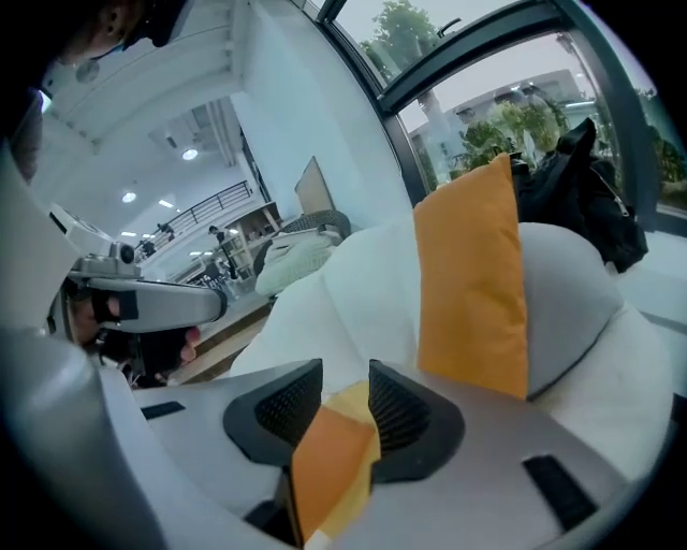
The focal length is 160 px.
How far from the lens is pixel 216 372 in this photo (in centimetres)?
90.2

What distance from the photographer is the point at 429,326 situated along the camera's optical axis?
22.9cm

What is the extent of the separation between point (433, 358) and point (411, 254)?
228 millimetres

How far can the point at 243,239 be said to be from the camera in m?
1.52

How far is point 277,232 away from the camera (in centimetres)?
95.5

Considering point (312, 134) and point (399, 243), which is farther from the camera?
point (312, 134)

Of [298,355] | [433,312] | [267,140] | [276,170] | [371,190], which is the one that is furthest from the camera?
[276,170]

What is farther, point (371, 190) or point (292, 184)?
point (292, 184)

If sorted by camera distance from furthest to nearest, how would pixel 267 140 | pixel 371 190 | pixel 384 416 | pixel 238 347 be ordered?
pixel 267 140, pixel 238 347, pixel 371 190, pixel 384 416

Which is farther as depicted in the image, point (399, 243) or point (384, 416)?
point (399, 243)

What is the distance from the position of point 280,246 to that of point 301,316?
440mm

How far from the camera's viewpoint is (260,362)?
387 mm

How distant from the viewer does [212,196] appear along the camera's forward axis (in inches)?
189.57

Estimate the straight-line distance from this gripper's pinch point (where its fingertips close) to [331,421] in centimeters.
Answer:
21.5

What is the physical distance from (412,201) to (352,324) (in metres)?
0.69

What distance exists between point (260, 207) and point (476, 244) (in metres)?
1.81

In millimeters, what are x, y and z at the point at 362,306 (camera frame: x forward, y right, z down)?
(404, 50, 70)

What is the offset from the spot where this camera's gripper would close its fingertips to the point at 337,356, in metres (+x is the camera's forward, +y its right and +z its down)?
(0.289, -0.006, 0.146)

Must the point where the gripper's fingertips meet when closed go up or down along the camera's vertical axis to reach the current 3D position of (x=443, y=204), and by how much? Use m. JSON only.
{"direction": "up", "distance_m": 0.160}

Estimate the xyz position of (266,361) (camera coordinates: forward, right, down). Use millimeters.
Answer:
(390, -207, 224)

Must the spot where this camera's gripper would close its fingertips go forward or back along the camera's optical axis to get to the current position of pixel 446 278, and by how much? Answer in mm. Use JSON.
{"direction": "forward", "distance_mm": 88}

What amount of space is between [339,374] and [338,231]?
66.3 cm

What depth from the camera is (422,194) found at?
2.460ft

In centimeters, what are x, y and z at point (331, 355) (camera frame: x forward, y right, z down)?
(39.6, -3.0, 19.7)

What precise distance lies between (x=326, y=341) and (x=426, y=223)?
35.2 centimetres

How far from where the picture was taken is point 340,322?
1.391 ft

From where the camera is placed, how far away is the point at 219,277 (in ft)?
12.55
